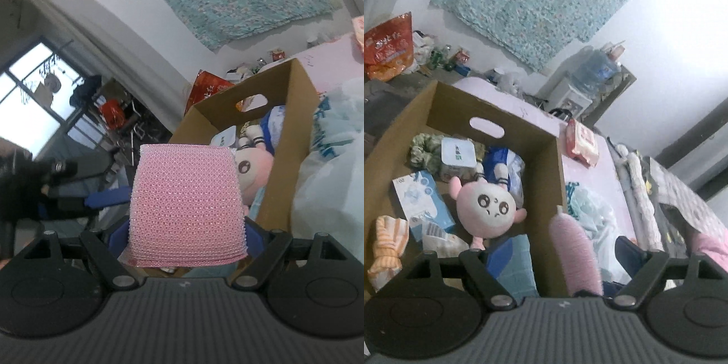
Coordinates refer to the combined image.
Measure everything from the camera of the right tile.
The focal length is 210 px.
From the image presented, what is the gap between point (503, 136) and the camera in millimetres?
416

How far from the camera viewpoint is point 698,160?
2.420 meters

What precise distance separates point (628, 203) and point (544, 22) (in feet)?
4.909

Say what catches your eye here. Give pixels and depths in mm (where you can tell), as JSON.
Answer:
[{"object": "orange snack bag", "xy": [385, 47]}, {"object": "teal cloth", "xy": [516, 263]}, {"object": "orange-striped cloth", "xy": [387, 246], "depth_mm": 189}, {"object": "white plastic bag", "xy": [589, 212], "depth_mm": 362}, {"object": "red wipes pack", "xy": [582, 143], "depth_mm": 639}, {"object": "cardboard box", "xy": [558, 167], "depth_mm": 367}]

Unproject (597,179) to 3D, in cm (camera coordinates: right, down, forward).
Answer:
(16.3, -0.9, 64.8)

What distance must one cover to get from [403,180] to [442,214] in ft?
0.276

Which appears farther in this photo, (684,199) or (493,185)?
(684,199)

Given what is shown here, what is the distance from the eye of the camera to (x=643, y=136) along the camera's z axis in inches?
86.68

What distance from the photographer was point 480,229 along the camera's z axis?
0.919 feet

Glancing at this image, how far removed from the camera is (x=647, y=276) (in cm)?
6.8

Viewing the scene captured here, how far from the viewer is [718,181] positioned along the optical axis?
2.686 m

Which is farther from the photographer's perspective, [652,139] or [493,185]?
[652,139]

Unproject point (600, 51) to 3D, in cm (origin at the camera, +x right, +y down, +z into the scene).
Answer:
(41.0, -105.3, 140.5)

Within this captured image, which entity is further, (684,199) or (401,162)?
(684,199)

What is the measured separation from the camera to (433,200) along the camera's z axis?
0.282 meters

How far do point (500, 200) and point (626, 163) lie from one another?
630mm

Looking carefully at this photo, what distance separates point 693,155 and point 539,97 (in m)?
2.162

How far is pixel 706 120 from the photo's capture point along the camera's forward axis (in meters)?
1.942
